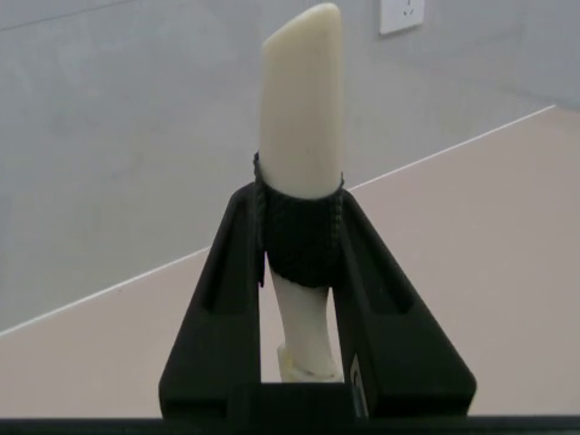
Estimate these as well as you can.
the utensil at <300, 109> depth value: 8 cm
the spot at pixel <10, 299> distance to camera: 56 cm
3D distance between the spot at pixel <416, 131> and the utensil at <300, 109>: 79 cm
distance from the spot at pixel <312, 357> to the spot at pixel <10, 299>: 61 cm
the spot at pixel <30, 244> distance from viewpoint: 54 cm
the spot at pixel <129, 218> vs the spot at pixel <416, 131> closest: the spot at pixel <129, 218>
